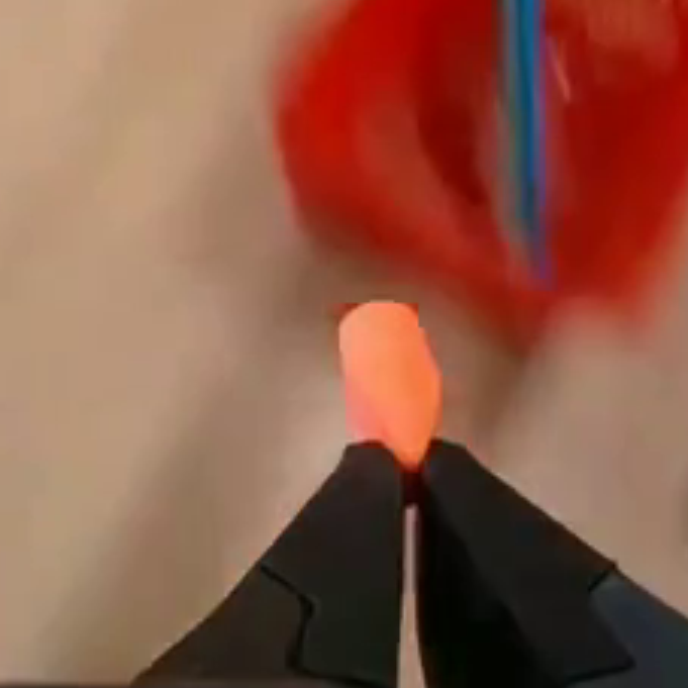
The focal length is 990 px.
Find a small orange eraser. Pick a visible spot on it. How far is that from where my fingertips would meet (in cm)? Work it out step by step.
Where the fingertips would meet: at (418, 495), depth ≈ 11.0 cm
Small orange eraser: at (386, 377), depth ≈ 11.0 cm
Ahead = object depth - fingertip depth = 11.0 - 11.0 = 0.0 cm
Right of the fingertips ≈ -0.4 cm
Down from the fingertips ≈ -1.3 cm
Distance = sqrt(ahead^2 + right^2 + down^2) = sqrt(0.0^2 + (-0.4)^2 + (-1.3)^2) = 1.4 cm
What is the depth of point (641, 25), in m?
0.336
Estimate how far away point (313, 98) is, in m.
0.276
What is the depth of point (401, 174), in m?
0.316
